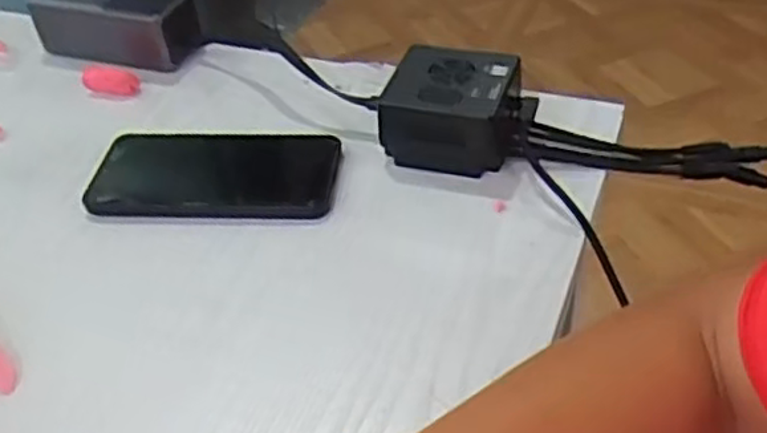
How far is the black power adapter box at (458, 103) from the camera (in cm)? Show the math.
Opposite edges: (377, 108), (521, 108)
Physical span across the view ≈ 9.5 cm
Span in pixels = 521 - 377 = 144 px
Focal length ≈ 820 px
Depth = focal length × physical span / span in pixels = 820 × 9.5 / 144 = 54.1 cm
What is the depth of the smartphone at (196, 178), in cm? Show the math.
Opposite edges: (92, 178), (338, 176)
Physical span across the view ≈ 16.4 cm
Span in pixels = √((338 - 92)² + (178 - 176)²) = 246 px
Depth = focal length × physical span / span in pixels = 820 × 16.4 / 246 = 54.7 cm
